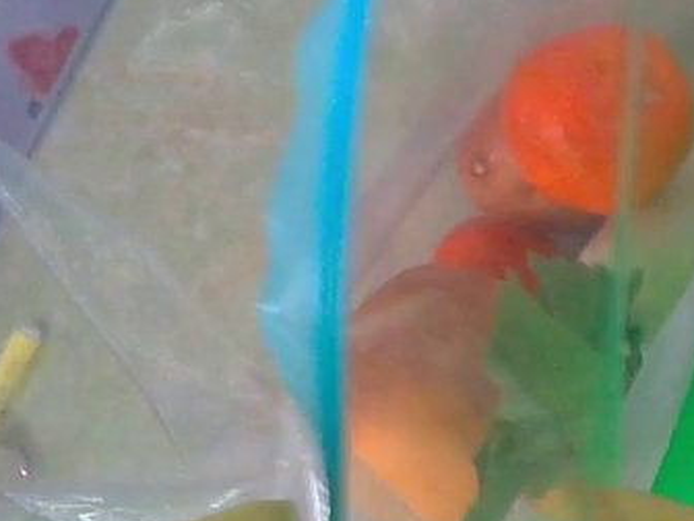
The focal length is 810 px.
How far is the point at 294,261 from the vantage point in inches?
16.91

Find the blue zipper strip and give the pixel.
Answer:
(310, 236)

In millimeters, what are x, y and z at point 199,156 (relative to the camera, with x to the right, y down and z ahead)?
(-90, -64, 502)

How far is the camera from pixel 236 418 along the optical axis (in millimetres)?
435

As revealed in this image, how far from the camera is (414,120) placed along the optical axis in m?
0.414

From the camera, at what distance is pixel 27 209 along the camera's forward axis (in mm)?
574

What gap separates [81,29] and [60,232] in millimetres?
229

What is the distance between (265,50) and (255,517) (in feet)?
1.429

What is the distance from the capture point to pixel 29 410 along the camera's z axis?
1.754 feet

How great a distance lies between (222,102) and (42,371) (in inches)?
8.14

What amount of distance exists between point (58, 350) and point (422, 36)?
0.303 m

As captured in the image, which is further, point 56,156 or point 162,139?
point 56,156

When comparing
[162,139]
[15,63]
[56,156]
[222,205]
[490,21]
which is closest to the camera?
[490,21]

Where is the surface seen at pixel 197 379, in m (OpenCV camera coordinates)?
(-0.081, 0.065, 0.458)

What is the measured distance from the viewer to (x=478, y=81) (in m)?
0.396

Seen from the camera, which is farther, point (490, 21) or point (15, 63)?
point (15, 63)

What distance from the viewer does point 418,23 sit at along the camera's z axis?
428 mm

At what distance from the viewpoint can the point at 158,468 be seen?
46.0 centimetres
